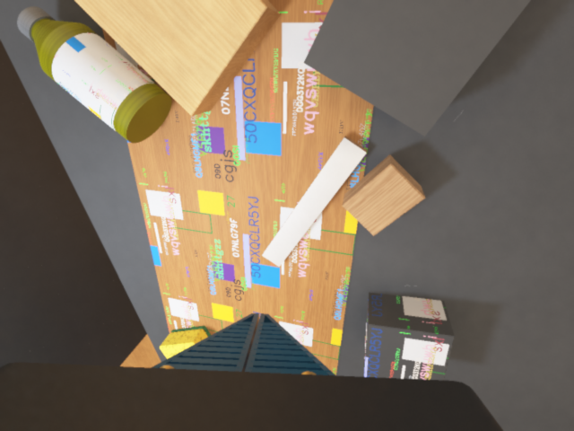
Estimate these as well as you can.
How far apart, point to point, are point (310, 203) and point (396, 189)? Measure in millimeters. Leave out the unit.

90

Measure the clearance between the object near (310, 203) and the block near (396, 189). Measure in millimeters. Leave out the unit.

9

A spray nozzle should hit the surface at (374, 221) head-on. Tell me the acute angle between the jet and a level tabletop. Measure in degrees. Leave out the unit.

90

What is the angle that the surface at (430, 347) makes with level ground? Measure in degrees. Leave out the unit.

0

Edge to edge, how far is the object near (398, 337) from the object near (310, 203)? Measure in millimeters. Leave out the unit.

107

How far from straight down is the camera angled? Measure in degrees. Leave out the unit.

30

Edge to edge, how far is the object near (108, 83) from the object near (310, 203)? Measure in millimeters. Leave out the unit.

168

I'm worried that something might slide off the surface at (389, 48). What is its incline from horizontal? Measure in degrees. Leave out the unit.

0

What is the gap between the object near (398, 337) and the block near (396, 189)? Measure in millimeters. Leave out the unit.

96

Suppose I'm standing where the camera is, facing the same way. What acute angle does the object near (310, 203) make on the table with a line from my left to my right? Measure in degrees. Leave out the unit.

59

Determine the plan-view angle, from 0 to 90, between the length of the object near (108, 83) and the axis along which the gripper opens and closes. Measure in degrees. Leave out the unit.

36

